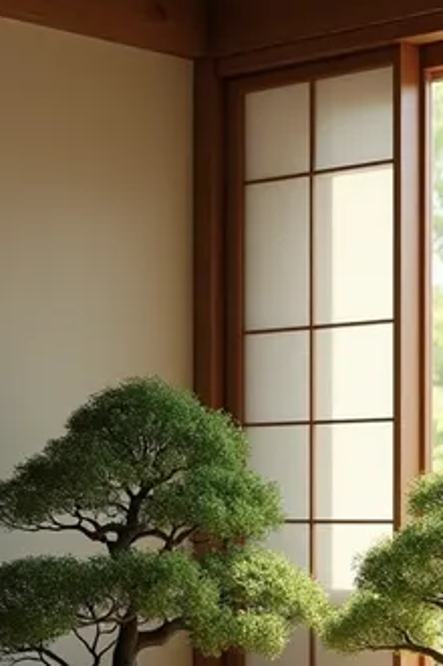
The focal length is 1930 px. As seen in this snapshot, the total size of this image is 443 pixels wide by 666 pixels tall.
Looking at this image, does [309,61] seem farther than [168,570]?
Yes

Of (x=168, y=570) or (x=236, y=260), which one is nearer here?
(x=168, y=570)

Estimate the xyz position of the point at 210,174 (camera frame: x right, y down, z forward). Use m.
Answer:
(-0.04, -0.55, 6.68)

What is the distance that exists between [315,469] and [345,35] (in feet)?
4.69

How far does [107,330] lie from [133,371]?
6.6 inches

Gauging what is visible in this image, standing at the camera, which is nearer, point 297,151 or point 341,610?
point 341,610

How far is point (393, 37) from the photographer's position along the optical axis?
615 cm

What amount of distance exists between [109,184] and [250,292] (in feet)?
2.02

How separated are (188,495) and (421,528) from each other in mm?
700

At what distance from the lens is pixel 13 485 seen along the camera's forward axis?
5.54 metres

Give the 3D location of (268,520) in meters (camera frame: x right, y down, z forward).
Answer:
(0.14, 0.55, 5.65)

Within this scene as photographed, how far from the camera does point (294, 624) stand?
5.99 metres

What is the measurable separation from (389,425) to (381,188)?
772 mm

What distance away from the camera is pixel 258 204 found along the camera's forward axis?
6623mm

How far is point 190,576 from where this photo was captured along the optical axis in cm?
537

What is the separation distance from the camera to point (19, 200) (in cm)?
617

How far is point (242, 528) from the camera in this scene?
554 cm

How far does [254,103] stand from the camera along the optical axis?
668cm

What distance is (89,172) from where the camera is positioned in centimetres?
639

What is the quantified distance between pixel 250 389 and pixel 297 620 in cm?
116

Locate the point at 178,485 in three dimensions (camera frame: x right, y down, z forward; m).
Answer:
(-0.12, 0.44, 5.55)
